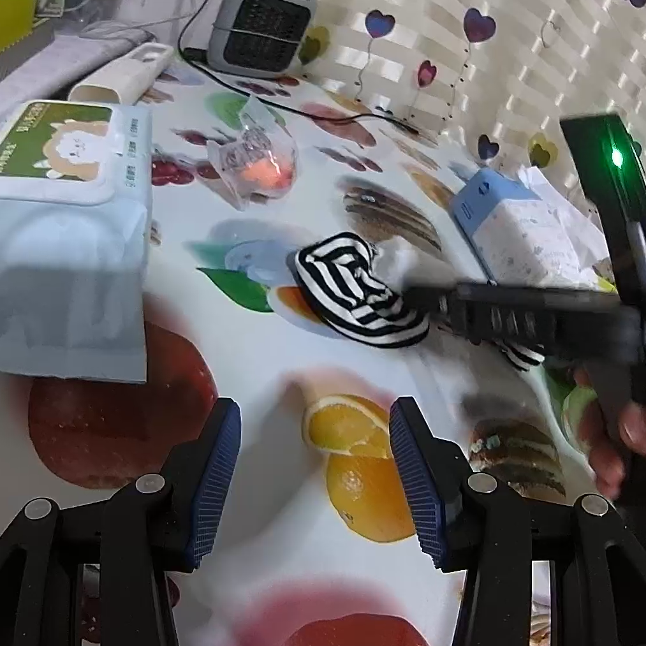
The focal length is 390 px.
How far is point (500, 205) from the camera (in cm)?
31.4
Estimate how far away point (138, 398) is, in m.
0.149
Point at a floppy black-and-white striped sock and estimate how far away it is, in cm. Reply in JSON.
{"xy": [358, 305], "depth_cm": 21.6}
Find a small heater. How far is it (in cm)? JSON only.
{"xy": [262, 20], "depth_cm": 37.2}
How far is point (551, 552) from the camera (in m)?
0.060
